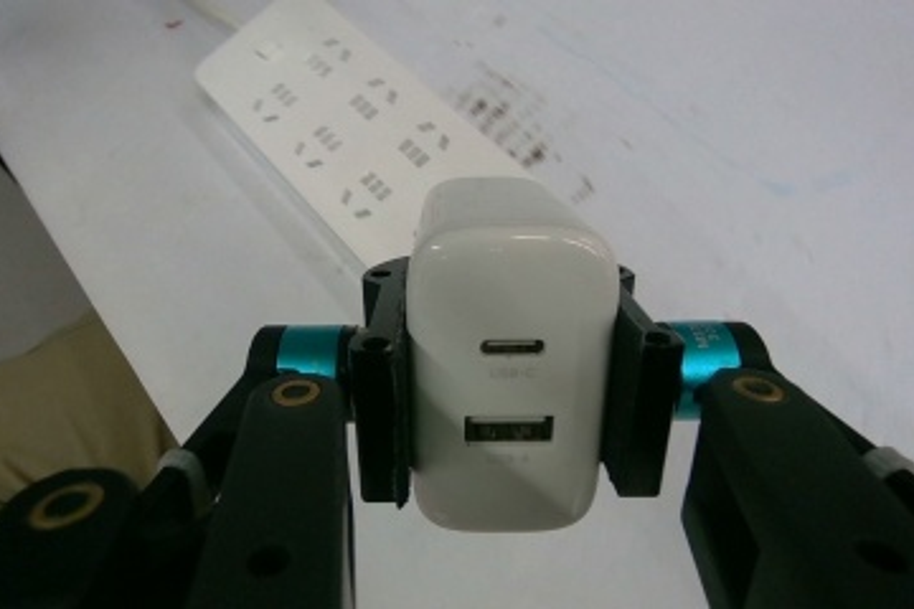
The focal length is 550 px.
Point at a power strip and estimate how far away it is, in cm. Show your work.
Location: (344, 125)
Edge pixels: (292, 184), (413, 75)
Size in pixels = √((413 - 292)² + (184 - 75)²) = 163 px
True size ≈ 8.5 cm
Distance = focal length · true size / size in pixels = 550 · 8.5 / 163 = 28.7 cm
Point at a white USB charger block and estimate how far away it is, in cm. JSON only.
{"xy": [509, 364], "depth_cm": 9.1}
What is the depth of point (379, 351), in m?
0.082
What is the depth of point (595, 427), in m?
0.096
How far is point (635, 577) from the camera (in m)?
0.221
